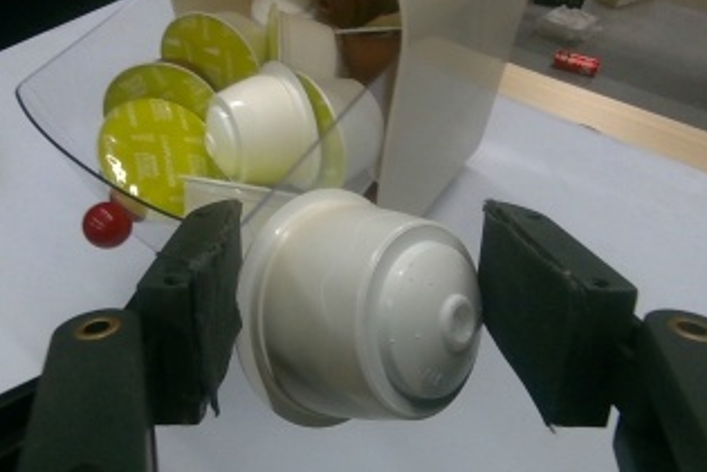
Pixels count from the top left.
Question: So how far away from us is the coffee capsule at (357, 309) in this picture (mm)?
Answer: 75 mm.

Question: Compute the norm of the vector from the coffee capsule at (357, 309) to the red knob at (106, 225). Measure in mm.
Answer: 128 mm.

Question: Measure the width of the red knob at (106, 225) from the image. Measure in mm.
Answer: 16 mm.

